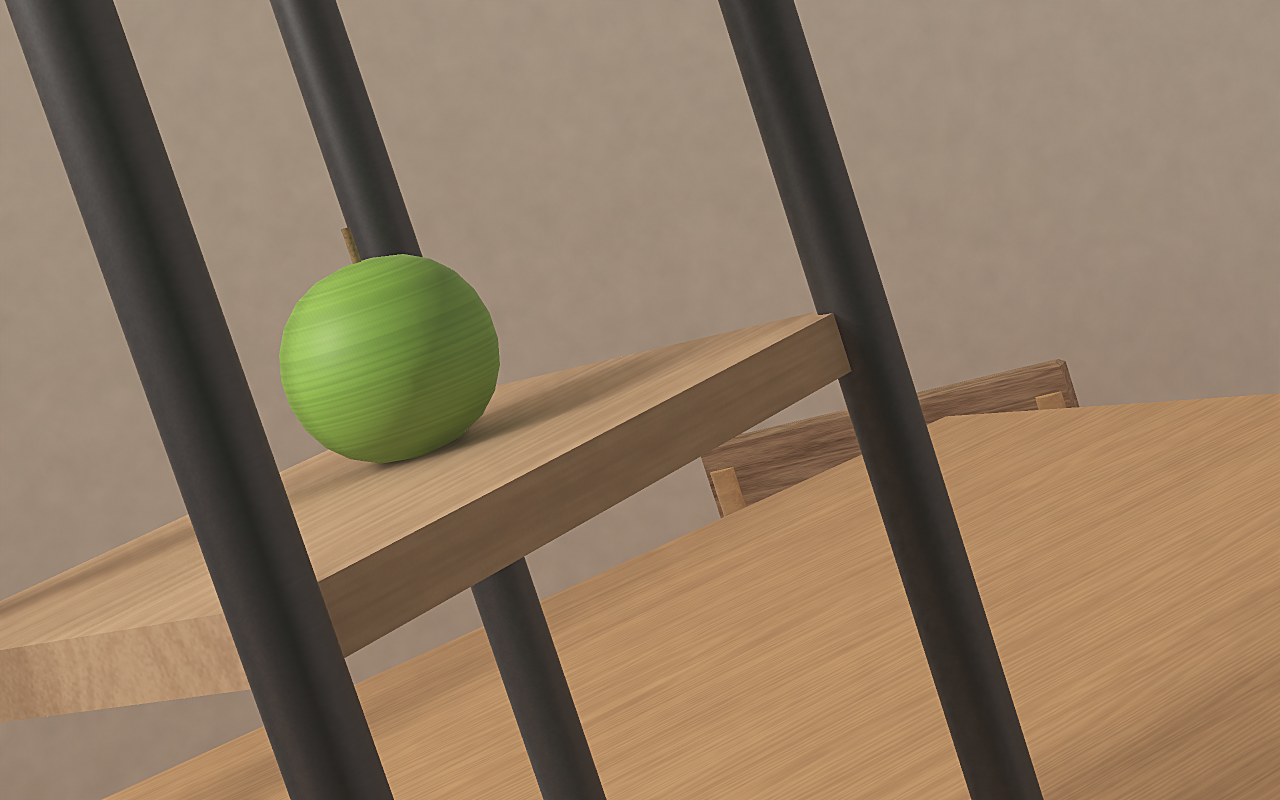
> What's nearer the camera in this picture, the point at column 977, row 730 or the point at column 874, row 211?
The point at column 977, row 730.
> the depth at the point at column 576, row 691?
1.33 m.
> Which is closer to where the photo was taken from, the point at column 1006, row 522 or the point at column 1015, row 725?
The point at column 1015, row 725.
